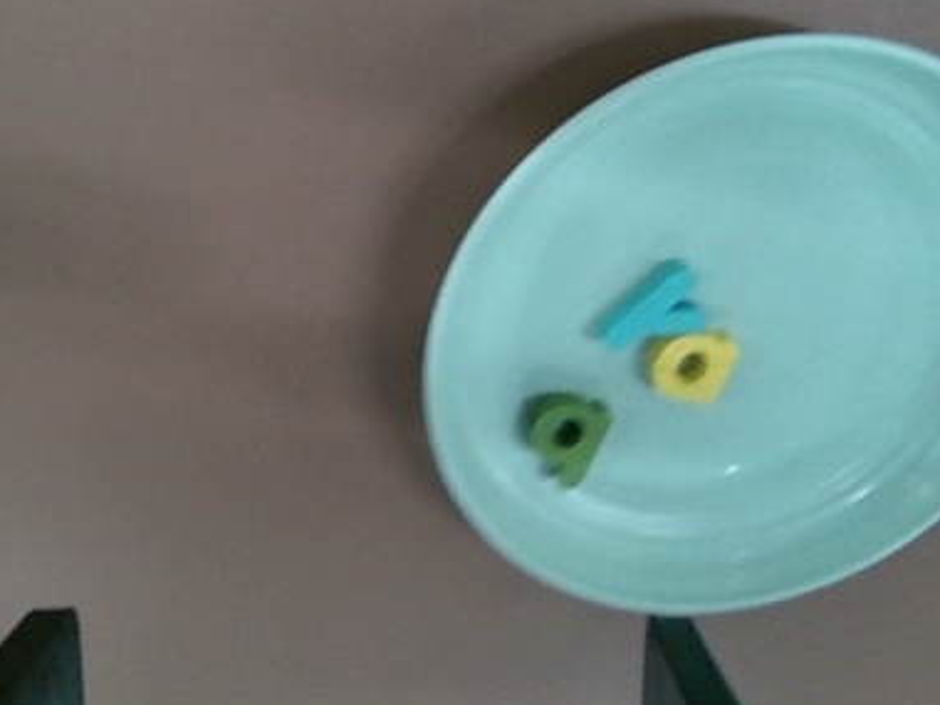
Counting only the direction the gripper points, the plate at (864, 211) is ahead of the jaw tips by 13.7 cm.
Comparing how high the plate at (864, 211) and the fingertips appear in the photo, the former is higher.
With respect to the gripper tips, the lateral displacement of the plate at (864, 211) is 14.5 cm right.
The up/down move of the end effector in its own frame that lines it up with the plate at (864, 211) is 6.8 cm up.
